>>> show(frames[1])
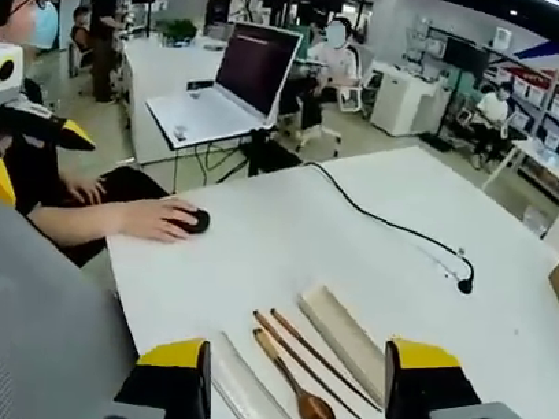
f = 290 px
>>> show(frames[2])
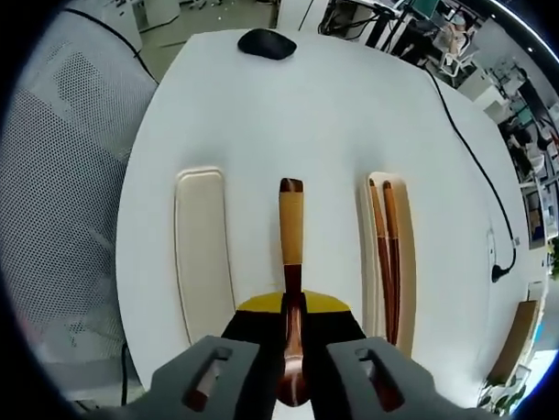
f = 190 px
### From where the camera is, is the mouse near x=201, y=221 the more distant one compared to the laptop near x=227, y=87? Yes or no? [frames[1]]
no

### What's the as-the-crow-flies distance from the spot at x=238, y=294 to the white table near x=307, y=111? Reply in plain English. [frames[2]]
I'd say 8.5 inches.

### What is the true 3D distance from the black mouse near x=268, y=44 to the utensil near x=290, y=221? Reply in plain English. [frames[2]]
It's about 11.3 inches.

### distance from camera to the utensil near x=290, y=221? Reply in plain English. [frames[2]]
Roughly 4.8 inches from the viewpoint.

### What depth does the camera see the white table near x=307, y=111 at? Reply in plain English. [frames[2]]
I'd say 8.4 inches.

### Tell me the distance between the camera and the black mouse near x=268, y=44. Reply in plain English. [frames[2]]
It's about 8.7 inches away.

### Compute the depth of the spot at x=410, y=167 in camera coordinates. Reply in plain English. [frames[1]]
It's about 38.1 inches away.

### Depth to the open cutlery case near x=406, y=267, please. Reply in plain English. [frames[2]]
6.3 inches.

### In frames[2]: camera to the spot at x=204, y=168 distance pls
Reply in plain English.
The depth is 7.2 inches.

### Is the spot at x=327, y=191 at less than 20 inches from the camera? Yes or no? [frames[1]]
no

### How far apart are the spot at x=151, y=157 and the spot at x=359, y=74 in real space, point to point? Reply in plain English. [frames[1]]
I get 72.0 inches.

